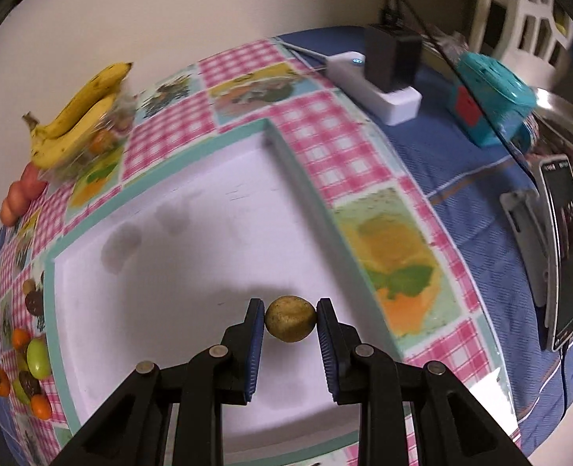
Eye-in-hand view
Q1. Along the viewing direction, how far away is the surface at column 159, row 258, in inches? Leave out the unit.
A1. 7.0

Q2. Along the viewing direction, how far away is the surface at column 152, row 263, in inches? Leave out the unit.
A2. 7.0

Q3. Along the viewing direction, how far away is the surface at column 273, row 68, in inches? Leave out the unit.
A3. 10.9

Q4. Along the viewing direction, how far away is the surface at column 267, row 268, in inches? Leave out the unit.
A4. 6.4

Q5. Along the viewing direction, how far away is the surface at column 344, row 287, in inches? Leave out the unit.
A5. 5.9

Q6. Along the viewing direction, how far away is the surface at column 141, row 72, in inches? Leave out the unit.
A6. 11.8

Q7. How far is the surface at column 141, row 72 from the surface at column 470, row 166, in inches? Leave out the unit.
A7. 19.6

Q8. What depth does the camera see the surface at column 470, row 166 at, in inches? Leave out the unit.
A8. 6.8

